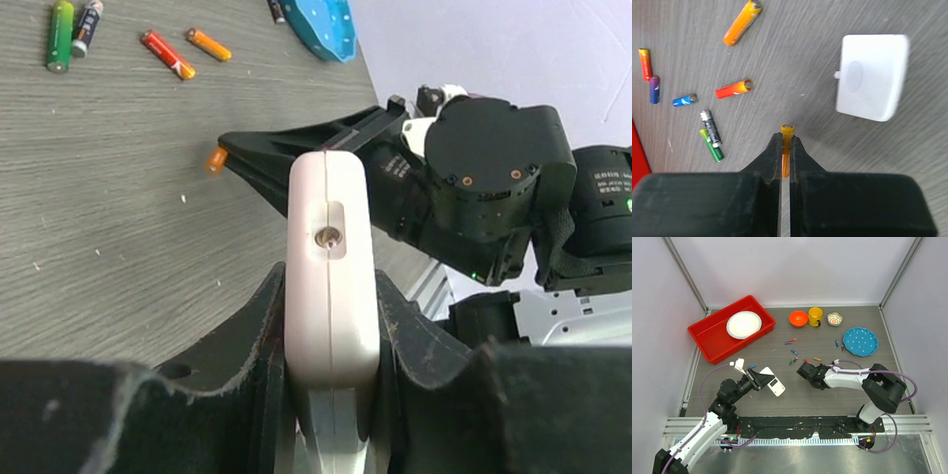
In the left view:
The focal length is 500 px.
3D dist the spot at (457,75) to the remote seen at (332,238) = 0.747m
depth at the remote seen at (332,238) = 0.094m
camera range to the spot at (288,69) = 0.529m
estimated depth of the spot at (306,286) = 0.087m
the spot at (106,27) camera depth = 0.315m
